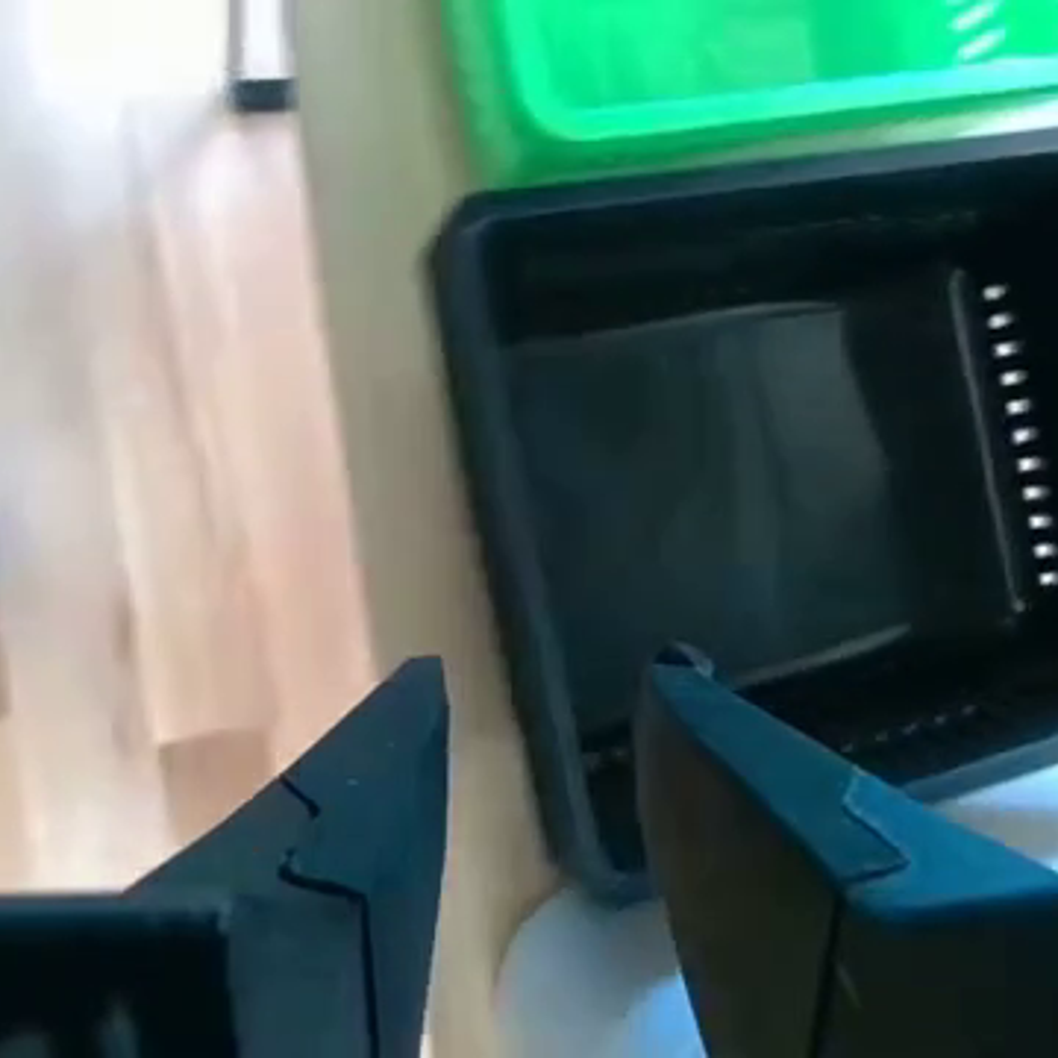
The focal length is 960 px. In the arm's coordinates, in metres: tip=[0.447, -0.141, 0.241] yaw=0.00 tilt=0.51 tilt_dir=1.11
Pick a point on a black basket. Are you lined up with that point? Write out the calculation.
Black basket: at (862, 442)
Where the gripper would land: (326, 643)
Gap right in the image: about 0.130 m
Gap up in the image: about 0.056 m
Image right, in the arm's axes = (cos(yaw), sin(yaw)) = (cos(0.00), sin(0.00)) = (1.000, 0.000)
Image up, in the arm's axes = (-sin(yaw), cos(yaw)) = (0.000, 1.000)
Move = gap right * image right + gap up * image up = 0.130 * (1.000, 0.000) + 0.056 * (0.000, 1.000) = (0.130, 0.056) m
New position = tip + move = (0.447, -0.141) + (0.130, 0.056) = (0.577, -0.085) m
Distance to move = sqrt(0.130^2 + 0.056^2) = 0.142 m
Lined up (within 0.02 m)? 0.142 >= 0.02, so no
